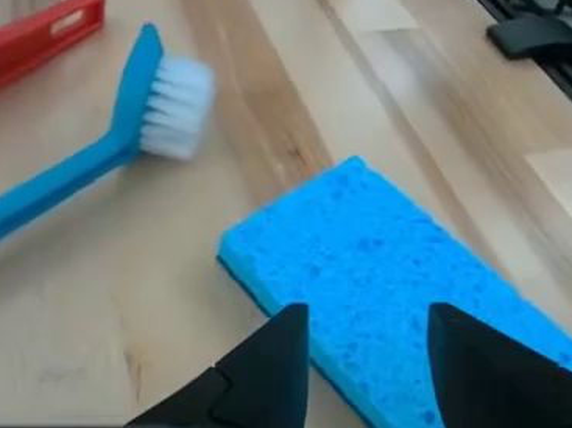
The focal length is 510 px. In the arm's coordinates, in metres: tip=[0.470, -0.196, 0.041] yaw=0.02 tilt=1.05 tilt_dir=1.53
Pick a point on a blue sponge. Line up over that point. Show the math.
Blue sponge: pixel (342, 249)
Spot straight below the gripper: (351, 388)
Error right in the image ≈ -0.002 m
Error up in the image ≈ 0.043 m
Image right, in the arm's axes = (cos(yaw), sin(yaw)) = (cos(0.02), sin(0.02)) = (1.000, 0.020)
Image up, in the arm's axes = (-sin(yaw), cos(yaw)) = (-0.020, 1.000)
Move = error right × image right + error up × image up = -0.002 × (1.000, 0.020) + 0.043 × (-0.020, 1.000) = (-0.003, 0.043) m
Goal = tip + move = (0.470, -0.196) + (-0.003, 0.043) = (0.467, -0.153) m
Length of the move = √((-0.003)² + 0.043²) = 0.043 m
Lined up already (within 0.02 m)? 0.043 ≥ 0.02, so no
